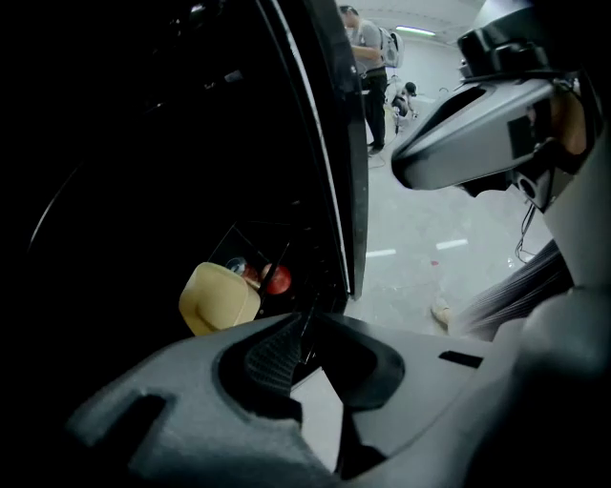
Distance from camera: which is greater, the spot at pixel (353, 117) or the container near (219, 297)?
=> the container near (219, 297)
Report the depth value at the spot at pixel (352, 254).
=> about 32.7 cm
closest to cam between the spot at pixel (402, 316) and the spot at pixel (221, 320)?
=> the spot at pixel (221, 320)
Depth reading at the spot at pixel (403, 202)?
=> about 101.5 cm
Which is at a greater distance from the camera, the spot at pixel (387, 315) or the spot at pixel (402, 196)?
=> the spot at pixel (402, 196)
